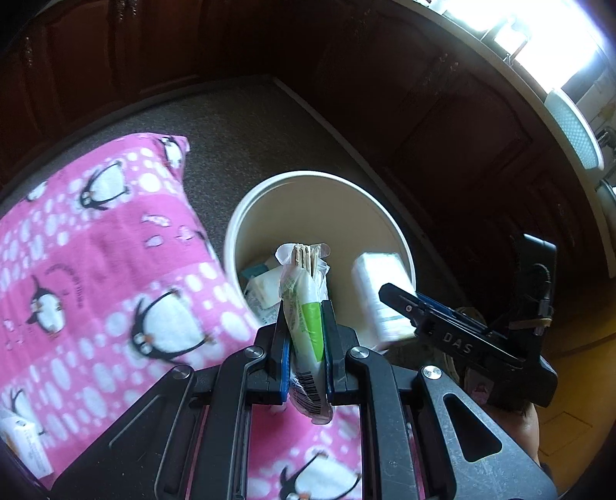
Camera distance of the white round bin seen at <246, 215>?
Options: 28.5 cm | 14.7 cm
28.5 cm
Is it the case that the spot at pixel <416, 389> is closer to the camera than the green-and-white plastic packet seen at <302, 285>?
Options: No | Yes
Yes
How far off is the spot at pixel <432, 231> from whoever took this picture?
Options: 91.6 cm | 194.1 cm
91.6 cm
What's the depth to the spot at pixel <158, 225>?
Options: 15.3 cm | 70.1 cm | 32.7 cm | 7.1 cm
15.3 cm
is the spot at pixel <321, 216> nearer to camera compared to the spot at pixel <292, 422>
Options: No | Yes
No
